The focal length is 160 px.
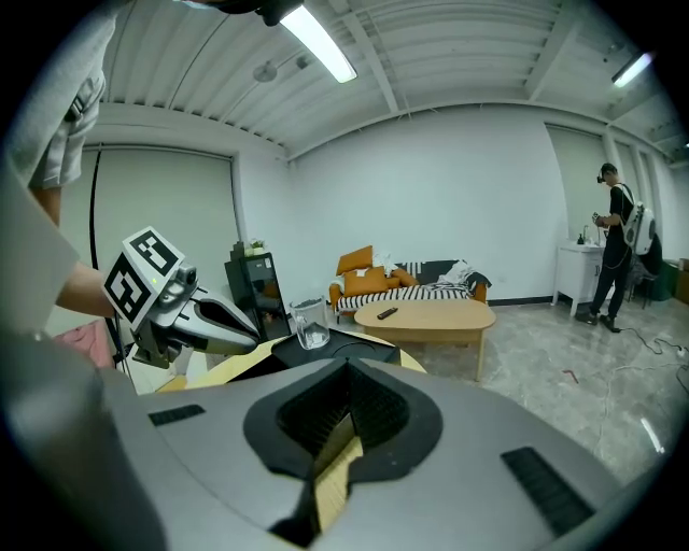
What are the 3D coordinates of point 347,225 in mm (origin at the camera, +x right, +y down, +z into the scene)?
(7, -798, 2407)

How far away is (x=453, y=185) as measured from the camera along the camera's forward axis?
1.679m

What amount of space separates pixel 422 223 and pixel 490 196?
0.959 metres

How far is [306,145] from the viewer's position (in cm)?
222.3

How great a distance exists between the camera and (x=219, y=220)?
1729 mm

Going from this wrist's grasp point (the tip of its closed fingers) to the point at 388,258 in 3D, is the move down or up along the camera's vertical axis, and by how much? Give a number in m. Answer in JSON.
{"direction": "up", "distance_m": 0.318}

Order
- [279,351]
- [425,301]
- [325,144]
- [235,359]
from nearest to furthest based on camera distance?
[279,351]
[235,359]
[425,301]
[325,144]

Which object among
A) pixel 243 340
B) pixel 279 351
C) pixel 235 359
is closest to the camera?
pixel 243 340

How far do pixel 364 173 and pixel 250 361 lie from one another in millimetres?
2494

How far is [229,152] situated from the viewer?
1632 millimetres

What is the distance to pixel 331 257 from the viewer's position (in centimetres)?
264.3

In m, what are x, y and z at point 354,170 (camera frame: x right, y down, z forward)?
(0.117, -1.586, 2.153)

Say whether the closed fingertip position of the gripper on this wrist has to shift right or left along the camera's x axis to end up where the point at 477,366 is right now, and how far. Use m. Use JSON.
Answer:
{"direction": "right", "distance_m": 0.893}

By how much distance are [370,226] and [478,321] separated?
1810mm

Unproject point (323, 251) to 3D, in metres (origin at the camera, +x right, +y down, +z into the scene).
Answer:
(-0.385, -0.445, 2.670)

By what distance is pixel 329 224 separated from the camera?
251.4 cm

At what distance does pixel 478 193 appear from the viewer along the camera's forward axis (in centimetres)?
156.5

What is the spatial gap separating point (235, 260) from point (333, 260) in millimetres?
1498

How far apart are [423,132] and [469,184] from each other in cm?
92.5

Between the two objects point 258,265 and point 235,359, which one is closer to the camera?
point 235,359

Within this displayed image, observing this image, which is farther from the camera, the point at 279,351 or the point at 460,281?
the point at 460,281

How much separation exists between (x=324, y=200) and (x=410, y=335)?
2313mm

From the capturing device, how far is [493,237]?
160.7cm

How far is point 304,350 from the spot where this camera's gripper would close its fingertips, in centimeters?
25.3

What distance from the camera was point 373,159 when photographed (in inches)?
79.10

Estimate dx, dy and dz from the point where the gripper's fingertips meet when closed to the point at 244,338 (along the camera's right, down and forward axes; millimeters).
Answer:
(-118, 21, 68)

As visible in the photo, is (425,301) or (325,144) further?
(325,144)
